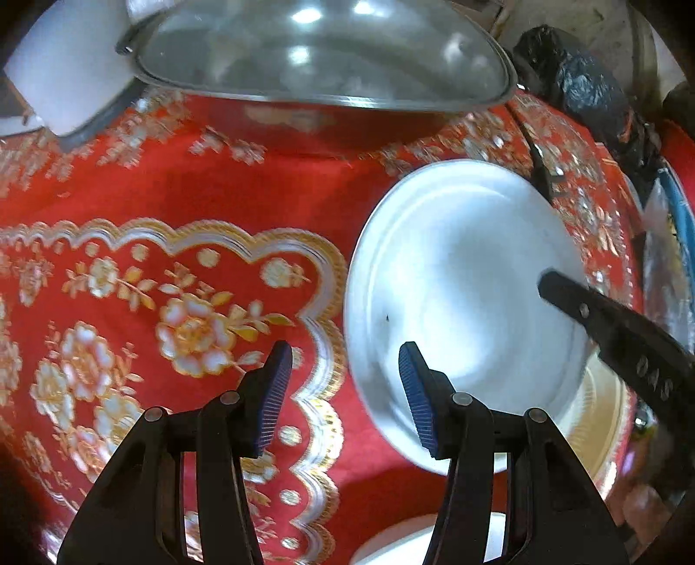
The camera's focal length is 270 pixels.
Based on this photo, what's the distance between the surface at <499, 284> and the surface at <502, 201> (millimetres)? That's roughly 52 millimetres.
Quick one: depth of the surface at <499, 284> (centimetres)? 14.7 centimetres.
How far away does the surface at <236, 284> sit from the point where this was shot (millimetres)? Around 141 millimetres.
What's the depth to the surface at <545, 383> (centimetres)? I'd estimate 11.9 centimetres.
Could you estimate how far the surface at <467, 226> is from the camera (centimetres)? 13.4 centimetres, roughly.
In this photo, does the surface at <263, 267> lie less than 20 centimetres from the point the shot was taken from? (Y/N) Y
